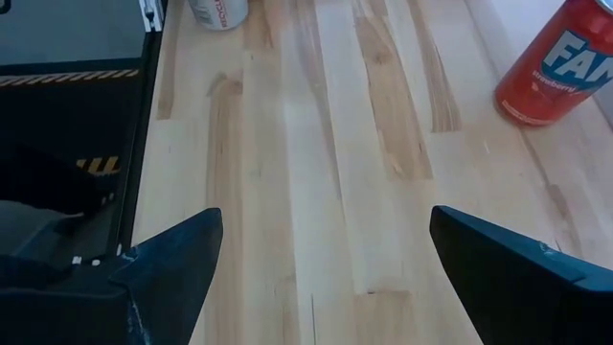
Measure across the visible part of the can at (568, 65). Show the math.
Actual size ≈ 6.2 cm
Edges: (534, 38), (597, 89)
Size in the image = √((597 − 534)² + (89 − 38)²) = 81 px
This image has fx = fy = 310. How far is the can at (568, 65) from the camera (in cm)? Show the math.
Distance from the camera = focal length × actual size ÷ size in the image = 310 × 6.2 ÷ 81 = 23.7 cm
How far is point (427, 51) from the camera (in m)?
0.353
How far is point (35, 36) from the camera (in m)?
1.574
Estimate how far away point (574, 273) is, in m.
0.064
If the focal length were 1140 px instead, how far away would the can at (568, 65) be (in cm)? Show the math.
Distance from the camera = focal length × actual size ÷ size in the image = 1140 × 6.2 ÷ 81 = 87.3 cm
